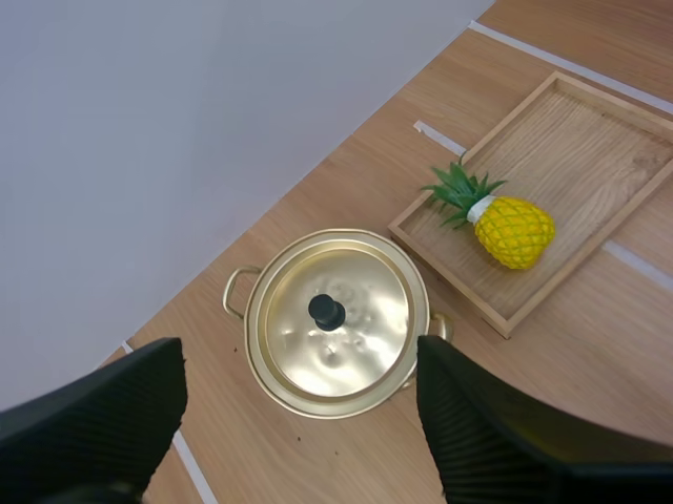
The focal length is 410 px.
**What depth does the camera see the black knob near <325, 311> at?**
Around 33.7 cm.

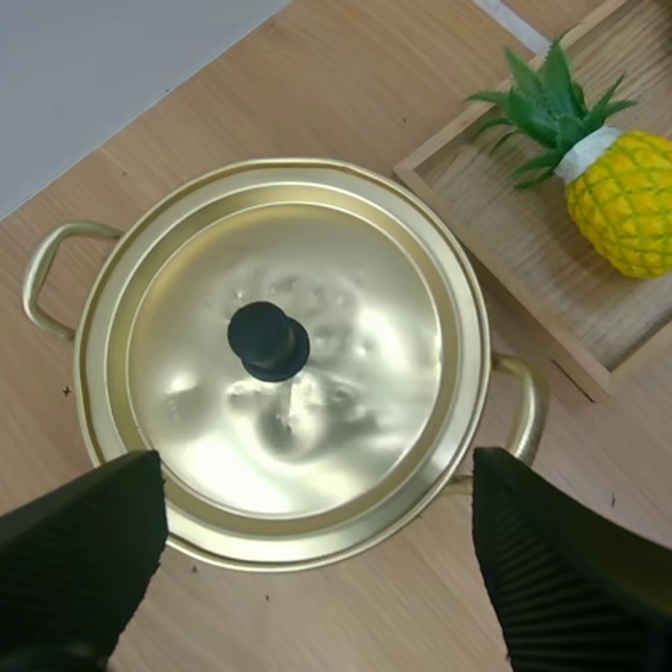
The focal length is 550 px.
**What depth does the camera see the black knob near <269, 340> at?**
Around 19.5 cm.

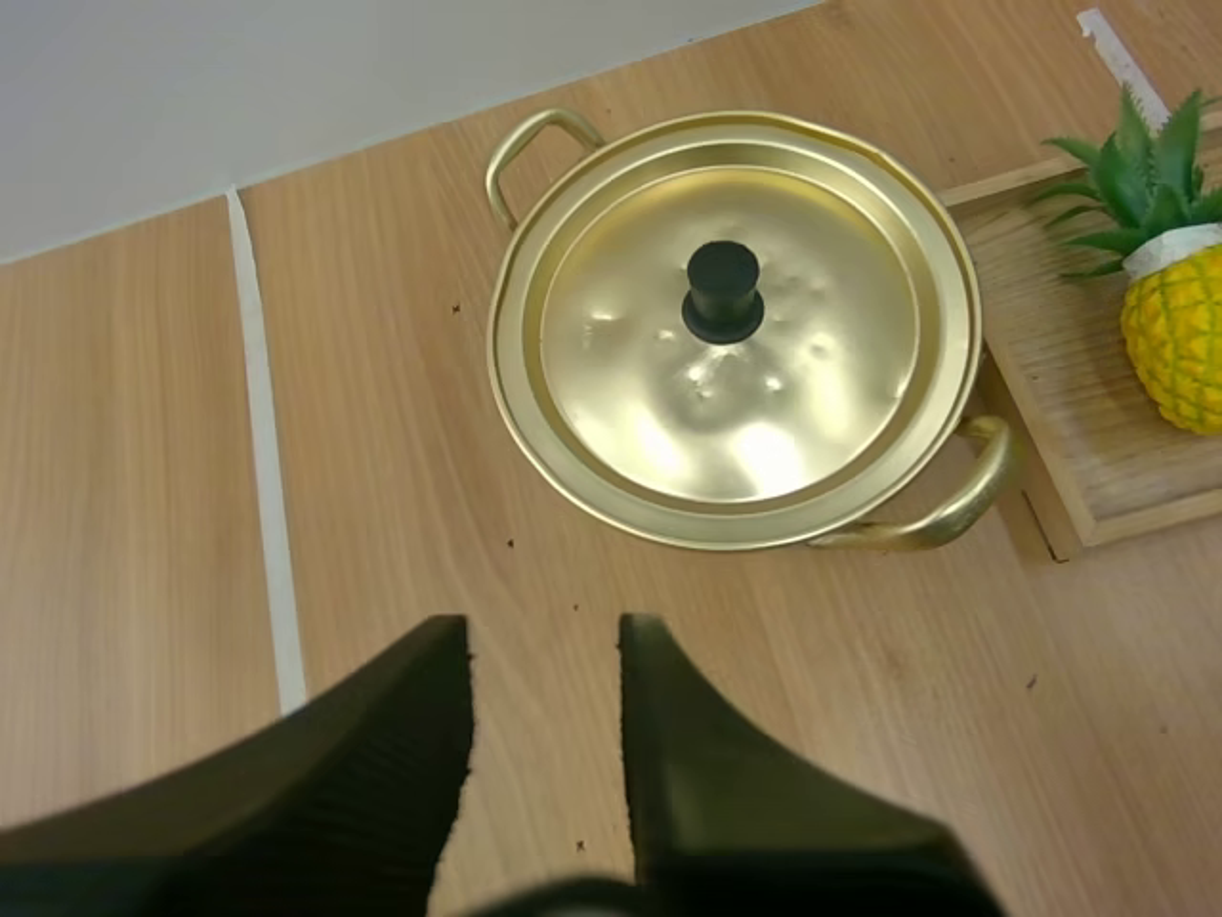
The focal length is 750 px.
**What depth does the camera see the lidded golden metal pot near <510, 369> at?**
Around 26.9 cm.

